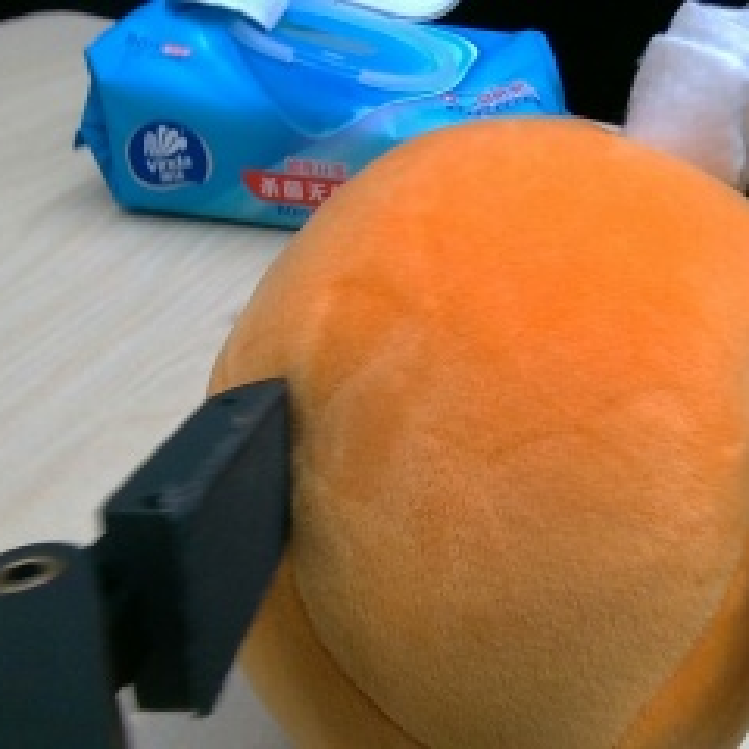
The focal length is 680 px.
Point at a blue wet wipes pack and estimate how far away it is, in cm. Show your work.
Position in the image: (241, 113)
Endpoints: (85, 113), (563, 113)
Apparent size = 563 − 85 = 478 px
True size ≈ 19.6 cm
Depth = focal length × true size ÷ apparent size = 680 × 19.6 ÷ 478 = 27.9 cm
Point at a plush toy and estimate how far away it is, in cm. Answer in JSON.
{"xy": [535, 313], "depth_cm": 8.0}
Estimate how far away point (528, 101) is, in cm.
27.6
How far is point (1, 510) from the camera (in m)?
0.182
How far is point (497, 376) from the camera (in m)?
0.079
